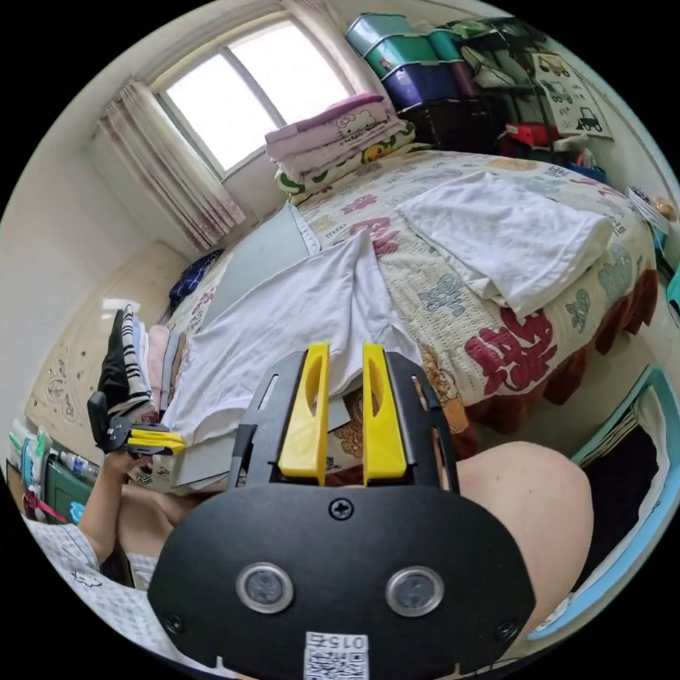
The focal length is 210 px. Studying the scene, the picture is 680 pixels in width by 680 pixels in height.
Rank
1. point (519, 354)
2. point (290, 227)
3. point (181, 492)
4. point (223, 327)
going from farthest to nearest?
point (290, 227)
point (223, 327)
point (181, 492)
point (519, 354)

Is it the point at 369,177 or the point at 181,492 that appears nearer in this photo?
the point at 181,492

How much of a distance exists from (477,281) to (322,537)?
0.385 meters

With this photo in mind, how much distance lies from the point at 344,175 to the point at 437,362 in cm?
172.8

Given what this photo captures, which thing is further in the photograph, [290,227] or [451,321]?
[290,227]

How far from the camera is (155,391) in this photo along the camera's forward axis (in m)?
0.615

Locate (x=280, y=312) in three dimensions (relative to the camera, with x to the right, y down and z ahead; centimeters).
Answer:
(-14.8, -7.0, 50.9)

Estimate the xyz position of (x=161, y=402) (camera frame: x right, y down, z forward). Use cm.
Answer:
(-71.3, 23.6, 62.2)

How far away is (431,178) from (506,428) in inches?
37.91

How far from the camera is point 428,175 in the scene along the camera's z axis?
74.7 cm

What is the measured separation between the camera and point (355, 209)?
31.97 inches

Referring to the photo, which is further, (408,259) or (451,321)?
(408,259)

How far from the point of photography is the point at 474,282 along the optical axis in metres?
0.308

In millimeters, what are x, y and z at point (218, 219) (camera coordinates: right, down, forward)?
(-1409, -1424, 1975)

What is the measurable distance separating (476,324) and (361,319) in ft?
0.682

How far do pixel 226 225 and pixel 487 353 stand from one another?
273.7 cm

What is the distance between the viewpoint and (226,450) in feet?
1.180

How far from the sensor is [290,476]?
0.059m

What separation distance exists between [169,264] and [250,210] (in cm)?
124.4

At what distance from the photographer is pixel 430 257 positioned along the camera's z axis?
0.413 metres

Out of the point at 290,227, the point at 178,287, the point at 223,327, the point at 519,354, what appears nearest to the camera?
the point at 519,354

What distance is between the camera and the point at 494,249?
30.9 cm

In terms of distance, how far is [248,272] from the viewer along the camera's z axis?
91.1 cm
